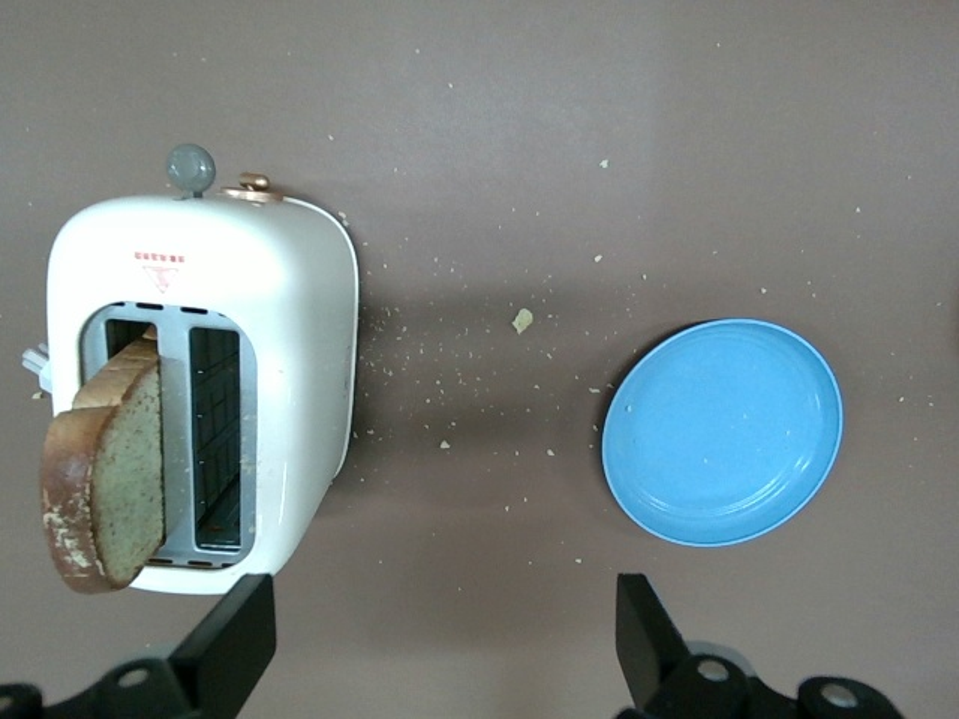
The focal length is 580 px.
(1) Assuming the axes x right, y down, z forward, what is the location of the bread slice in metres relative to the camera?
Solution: (-0.167, 0.046, 0.250)
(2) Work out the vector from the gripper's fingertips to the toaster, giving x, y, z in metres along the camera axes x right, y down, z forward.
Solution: (-0.109, -0.106, 0.119)
